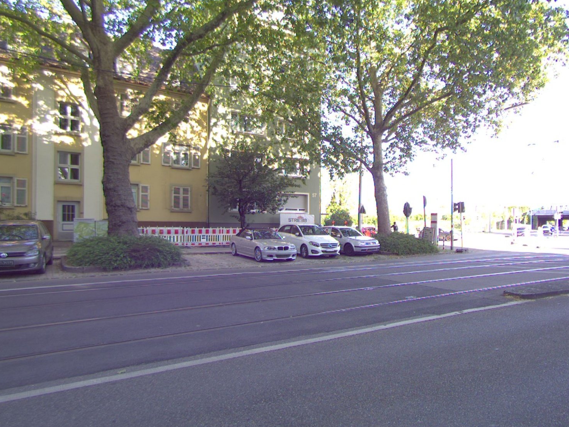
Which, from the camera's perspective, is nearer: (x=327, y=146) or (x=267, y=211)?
(x=327, y=146)

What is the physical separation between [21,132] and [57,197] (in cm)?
399

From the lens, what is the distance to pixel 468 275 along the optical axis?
10.1 m

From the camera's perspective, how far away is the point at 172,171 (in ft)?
89.2

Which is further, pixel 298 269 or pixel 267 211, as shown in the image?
pixel 267 211

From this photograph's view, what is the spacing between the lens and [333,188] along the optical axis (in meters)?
68.7

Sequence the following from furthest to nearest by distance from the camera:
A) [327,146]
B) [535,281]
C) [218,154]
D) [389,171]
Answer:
[218,154], [389,171], [327,146], [535,281]

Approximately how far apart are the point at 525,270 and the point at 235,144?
2194cm

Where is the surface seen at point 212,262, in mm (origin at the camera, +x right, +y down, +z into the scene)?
(-2776, 1804, 14872)

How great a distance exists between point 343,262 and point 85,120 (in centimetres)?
1919

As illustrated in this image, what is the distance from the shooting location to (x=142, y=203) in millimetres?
26074

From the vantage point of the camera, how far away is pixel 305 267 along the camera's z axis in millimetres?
11813

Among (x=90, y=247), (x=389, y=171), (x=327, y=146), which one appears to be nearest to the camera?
(x=90, y=247)

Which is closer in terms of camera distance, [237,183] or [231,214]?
[237,183]

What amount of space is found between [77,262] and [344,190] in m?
56.9

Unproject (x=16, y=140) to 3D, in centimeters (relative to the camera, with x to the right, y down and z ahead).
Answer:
(-1535, -402, 2275)

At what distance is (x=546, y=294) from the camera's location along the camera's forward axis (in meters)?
7.46

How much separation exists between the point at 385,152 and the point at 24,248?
69.4 feet

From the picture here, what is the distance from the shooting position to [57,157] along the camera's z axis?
96.0ft

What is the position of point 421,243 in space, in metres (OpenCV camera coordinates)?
(7.56, 1.56, 20.67)

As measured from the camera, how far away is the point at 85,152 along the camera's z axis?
79.9 ft

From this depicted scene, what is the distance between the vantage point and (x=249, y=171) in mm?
29562

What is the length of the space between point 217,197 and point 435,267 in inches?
675
